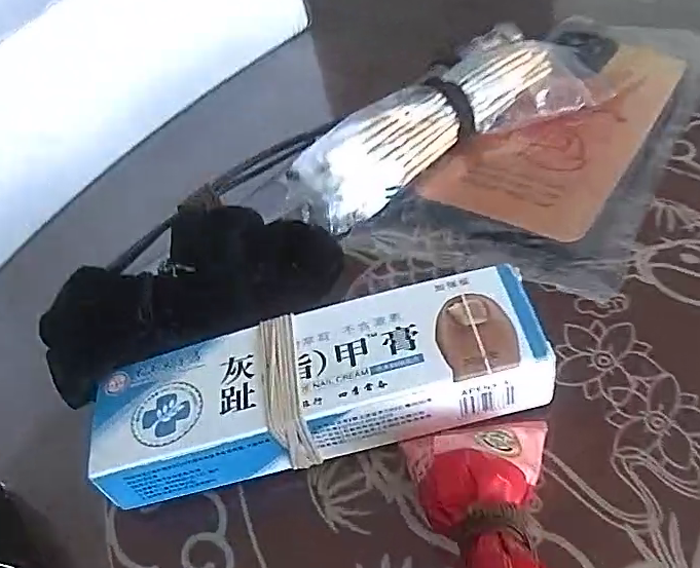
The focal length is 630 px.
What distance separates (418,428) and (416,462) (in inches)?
0.40

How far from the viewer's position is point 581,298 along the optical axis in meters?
0.193

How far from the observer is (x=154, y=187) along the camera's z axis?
29.7cm

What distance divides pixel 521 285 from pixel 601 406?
2.03 inches

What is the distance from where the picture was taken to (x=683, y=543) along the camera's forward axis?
134 mm

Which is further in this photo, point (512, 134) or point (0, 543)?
point (512, 134)

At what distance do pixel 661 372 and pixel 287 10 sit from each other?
0.320 meters

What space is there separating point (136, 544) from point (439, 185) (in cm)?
16.2

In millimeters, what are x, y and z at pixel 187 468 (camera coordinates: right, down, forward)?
(-49, 52, 175)

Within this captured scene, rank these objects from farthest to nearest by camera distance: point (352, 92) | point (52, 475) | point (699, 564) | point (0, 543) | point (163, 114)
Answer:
1. point (163, 114)
2. point (352, 92)
3. point (52, 475)
4. point (0, 543)
5. point (699, 564)

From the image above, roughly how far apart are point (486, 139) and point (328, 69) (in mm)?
127

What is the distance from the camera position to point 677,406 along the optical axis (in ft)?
0.526

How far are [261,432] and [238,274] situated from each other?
0.057 meters

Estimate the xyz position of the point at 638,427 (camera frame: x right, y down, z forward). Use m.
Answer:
(0.080, 0.038, 0.159)

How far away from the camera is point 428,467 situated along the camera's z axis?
16.5 cm

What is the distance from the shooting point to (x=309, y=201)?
0.771 ft

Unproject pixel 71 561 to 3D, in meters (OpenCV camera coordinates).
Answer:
(-0.092, 0.082, 0.173)

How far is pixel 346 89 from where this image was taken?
31.3cm

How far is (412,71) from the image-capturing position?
1.027 ft

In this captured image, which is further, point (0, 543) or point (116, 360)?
point (116, 360)

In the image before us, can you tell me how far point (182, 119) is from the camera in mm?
338

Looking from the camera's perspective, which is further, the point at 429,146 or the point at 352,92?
the point at 352,92

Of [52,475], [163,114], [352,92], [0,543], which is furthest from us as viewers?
[163,114]
